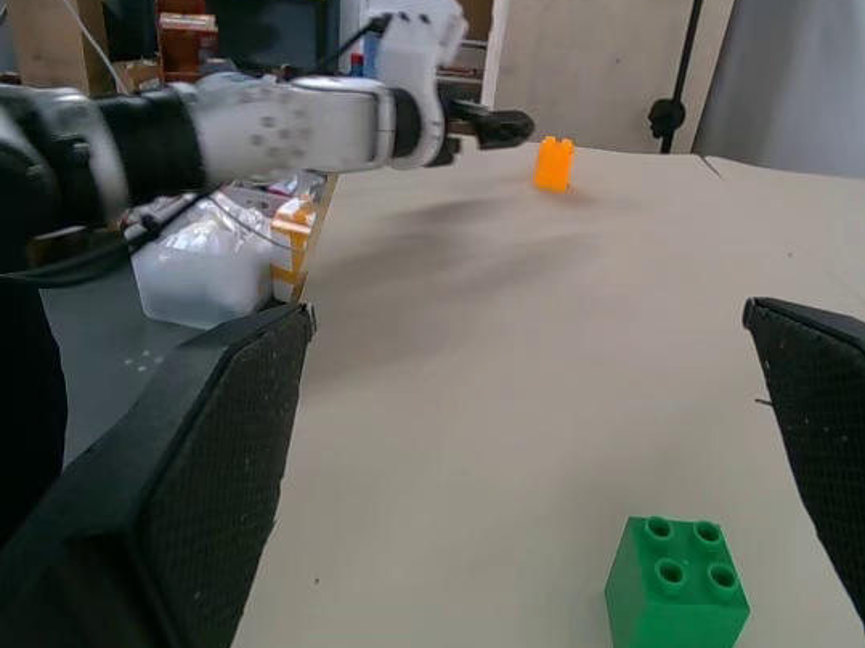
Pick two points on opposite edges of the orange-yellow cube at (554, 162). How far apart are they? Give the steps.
Real span ~ 4.3 cm
Opposite edges: (550, 190), (557, 143)
Span in the image = sqrt((557 - 550)**2 + (190 - 143)**2) = 48 px
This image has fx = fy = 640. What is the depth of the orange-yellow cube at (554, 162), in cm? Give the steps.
Distance = focal length * real span / span in the image = 640 * 4.3 / 48 = 57.3 cm
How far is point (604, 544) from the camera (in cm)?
23.5
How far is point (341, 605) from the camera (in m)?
0.20
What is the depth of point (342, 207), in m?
0.47
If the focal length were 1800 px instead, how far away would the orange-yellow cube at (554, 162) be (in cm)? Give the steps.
Distance = focal length * real span / span in the image = 1800 * 4.3 / 48 = 161.2 cm
